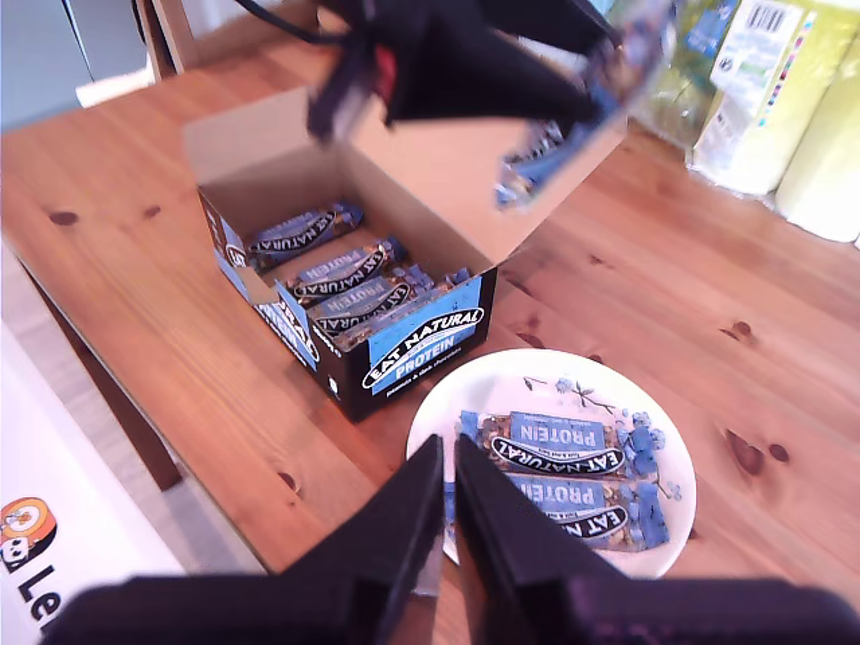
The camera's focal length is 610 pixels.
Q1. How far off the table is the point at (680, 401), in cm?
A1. 0.0 centimeters

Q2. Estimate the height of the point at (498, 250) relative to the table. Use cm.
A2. 9.5 centimeters

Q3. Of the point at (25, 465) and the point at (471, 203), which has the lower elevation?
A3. the point at (25, 465)

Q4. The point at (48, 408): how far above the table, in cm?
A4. 1.7 centimeters

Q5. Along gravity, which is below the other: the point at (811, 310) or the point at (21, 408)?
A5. the point at (811, 310)

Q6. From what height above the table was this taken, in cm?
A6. 39.9 centimeters

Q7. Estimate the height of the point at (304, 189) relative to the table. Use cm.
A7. 3.8 centimeters

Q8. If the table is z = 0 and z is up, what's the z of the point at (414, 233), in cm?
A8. 5.5 centimeters

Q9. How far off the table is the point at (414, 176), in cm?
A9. 10.0 centimeters

